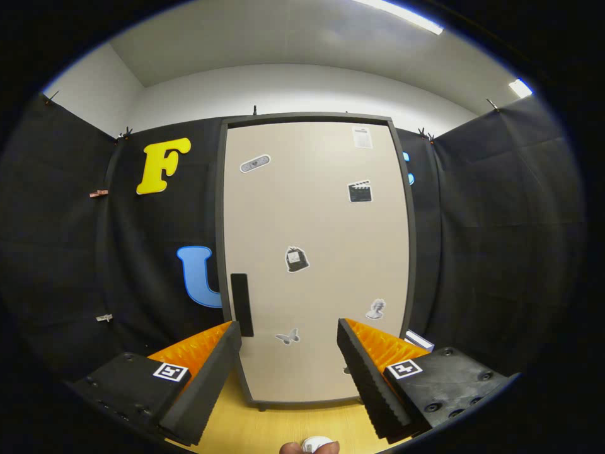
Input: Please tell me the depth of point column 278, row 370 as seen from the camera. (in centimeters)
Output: around 35.9 centimeters
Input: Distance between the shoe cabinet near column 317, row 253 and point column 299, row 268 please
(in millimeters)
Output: around 46 millimeters
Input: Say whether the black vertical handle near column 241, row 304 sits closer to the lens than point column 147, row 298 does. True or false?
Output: true
